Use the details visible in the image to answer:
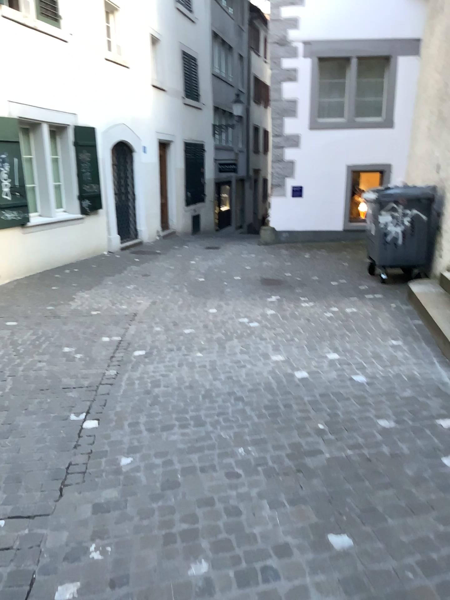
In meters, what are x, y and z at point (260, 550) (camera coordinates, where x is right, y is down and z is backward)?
(0.14, 1.03, -1.99)

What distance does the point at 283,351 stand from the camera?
453 centimetres

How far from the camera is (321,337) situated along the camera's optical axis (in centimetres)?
484

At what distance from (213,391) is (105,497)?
4.62 ft

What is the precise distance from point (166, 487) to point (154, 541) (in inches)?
16.3

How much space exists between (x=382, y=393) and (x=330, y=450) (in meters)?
0.89

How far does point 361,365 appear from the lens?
403 centimetres

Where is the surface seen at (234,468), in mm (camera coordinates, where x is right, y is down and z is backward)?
(55, 926, -2641)

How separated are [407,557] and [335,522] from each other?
324mm

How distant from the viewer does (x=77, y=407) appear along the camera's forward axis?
11.8 feet

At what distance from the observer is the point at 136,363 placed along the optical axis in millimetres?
4492

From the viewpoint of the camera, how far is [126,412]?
3.48 m

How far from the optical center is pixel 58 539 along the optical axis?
215cm

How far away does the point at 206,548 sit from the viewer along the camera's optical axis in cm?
203

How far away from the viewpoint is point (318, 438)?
290cm

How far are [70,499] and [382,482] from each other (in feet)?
4.98

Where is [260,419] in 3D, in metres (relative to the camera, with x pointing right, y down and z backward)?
(0.23, 0.81, -3.22)
